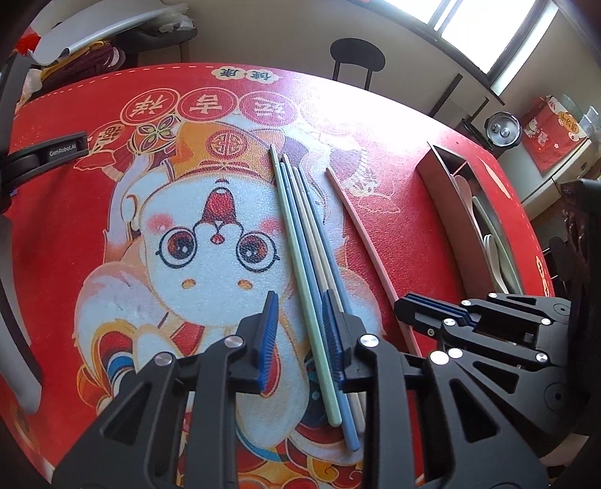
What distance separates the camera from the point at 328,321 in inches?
3.91

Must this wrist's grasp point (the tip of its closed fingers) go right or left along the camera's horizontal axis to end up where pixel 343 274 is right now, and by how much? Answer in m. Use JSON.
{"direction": "right", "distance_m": 0.032}

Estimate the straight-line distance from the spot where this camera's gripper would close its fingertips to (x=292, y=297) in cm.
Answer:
1.8

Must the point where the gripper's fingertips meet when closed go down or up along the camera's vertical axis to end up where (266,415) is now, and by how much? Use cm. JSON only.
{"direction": "down", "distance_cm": 6.7}

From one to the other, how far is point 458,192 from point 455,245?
0.190ft

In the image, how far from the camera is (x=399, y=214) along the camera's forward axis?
214 millimetres

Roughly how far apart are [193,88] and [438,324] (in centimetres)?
35.0

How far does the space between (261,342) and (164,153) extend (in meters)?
0.18

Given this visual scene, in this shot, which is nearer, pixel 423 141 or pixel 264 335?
pixel 264 335

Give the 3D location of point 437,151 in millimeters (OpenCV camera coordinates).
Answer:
(179, -117, 247)

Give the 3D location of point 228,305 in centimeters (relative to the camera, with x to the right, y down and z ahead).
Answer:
(-4.4, 3.9, 13.3)

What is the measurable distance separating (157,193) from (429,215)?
10.50 inches

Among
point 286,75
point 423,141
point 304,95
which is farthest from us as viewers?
point 423,141

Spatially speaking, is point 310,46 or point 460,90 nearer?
point 310,46

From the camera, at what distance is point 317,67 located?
874 mm

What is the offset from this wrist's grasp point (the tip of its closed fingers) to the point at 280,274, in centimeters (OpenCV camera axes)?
(-1.3, -1.3, 2.2)

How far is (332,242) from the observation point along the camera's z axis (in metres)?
0.18

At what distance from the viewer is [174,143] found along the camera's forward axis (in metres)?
0.18

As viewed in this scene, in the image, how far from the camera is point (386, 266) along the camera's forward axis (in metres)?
0.18

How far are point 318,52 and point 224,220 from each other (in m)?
1.08

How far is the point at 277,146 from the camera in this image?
0.684ft

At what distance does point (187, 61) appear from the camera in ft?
2.21

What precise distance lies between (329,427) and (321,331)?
6.8 cm

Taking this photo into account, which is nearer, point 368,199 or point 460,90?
point 368,199

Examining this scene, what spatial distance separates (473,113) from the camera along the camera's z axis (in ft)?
3.58

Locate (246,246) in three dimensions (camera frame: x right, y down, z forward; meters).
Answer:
(-0.036, 0.003, 0.155)

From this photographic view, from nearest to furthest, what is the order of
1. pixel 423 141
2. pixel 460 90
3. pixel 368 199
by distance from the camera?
pixel 368 199 < pixel 423 141 < pixel 460 90
